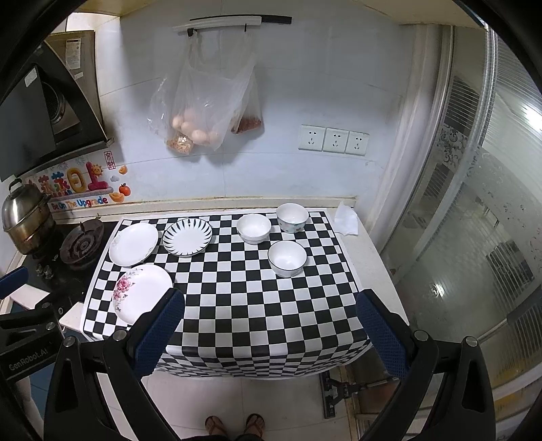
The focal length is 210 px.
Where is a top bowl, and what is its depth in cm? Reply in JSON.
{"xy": [292, 216], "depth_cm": 71.1}
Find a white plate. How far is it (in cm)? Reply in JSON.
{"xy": [140, 288], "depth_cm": 51.7}
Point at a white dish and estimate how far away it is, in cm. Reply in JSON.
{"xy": [187, 237], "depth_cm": 68.2}
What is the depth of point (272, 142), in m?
0.648
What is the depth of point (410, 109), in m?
0.457
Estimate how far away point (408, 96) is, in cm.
44.5
